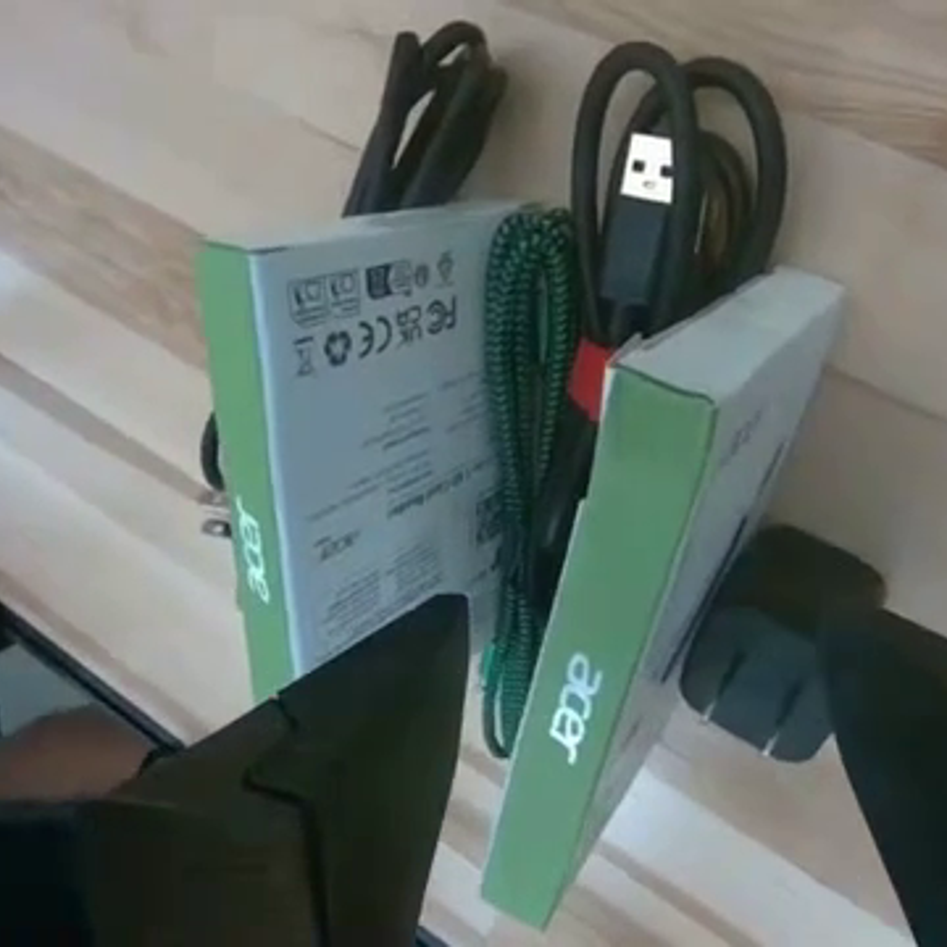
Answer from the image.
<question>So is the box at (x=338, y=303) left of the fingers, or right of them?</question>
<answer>left</answer>
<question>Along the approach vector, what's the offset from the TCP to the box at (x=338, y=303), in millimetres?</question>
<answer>59</answer>
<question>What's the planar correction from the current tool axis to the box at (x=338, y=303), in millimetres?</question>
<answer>left 51, up 31</answer>
